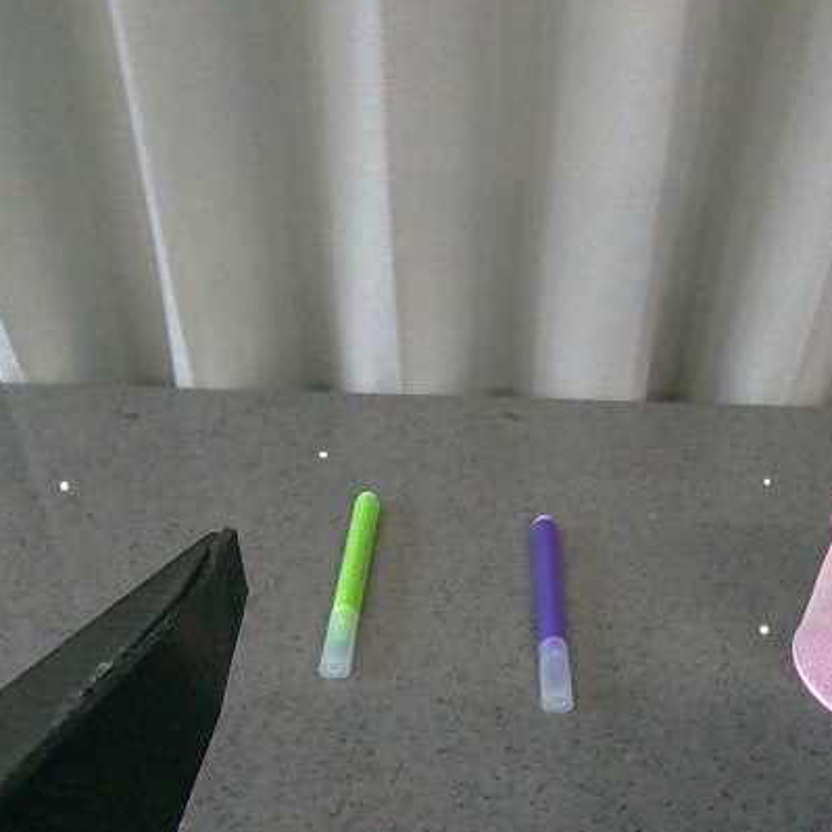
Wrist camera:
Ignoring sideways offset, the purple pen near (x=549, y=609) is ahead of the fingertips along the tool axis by 25.7 cm.
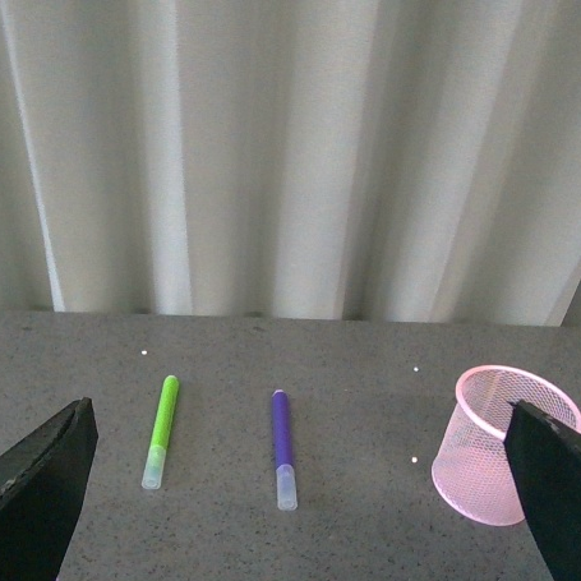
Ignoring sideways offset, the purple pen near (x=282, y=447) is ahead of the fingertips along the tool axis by 25.7 cm.
